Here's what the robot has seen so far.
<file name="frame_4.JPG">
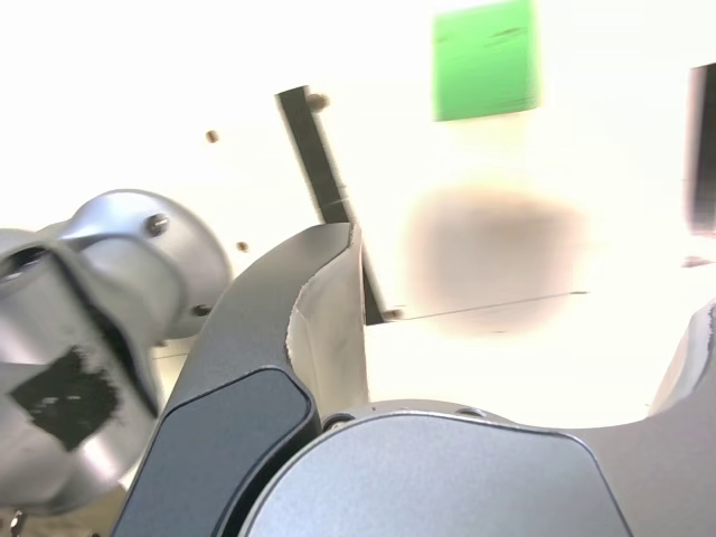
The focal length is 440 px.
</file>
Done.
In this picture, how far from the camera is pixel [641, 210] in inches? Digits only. 8.3
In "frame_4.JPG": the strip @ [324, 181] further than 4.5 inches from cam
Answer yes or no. yes
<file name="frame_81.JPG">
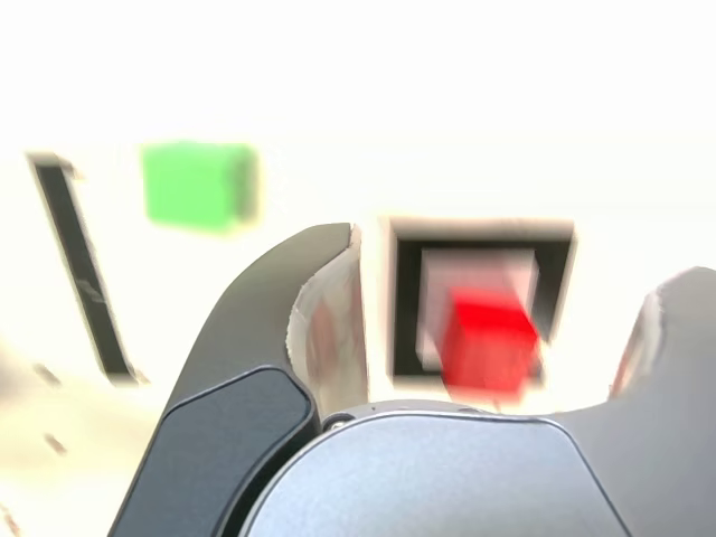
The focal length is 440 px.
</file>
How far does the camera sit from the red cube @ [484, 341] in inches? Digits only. 8.5
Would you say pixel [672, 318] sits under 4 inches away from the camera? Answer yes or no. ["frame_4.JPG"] no
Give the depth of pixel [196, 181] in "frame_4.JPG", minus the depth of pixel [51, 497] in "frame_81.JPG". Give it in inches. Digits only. -4.4
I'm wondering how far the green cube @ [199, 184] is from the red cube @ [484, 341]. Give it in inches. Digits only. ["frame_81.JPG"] 6.0
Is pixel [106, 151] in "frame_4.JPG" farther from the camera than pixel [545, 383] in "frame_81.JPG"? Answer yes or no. no
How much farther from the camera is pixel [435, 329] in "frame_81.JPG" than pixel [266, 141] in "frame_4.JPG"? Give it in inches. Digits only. 1.6
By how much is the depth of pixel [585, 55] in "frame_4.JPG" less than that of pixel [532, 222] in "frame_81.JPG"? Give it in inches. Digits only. 1.5
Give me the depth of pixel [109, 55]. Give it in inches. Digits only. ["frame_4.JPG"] 8.1
